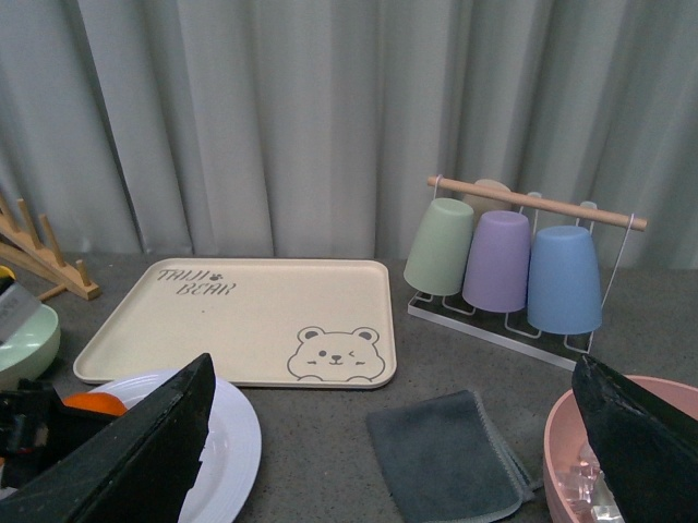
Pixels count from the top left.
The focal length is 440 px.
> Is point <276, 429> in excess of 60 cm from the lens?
No.
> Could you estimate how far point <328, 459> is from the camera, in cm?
About 41.6 cm.
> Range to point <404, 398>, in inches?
About 19.0 in.
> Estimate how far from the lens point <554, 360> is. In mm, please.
About 532 mm.
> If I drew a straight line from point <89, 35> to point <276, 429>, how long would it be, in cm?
About 56.7 cm.
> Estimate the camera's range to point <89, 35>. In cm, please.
About 57.7 cm.
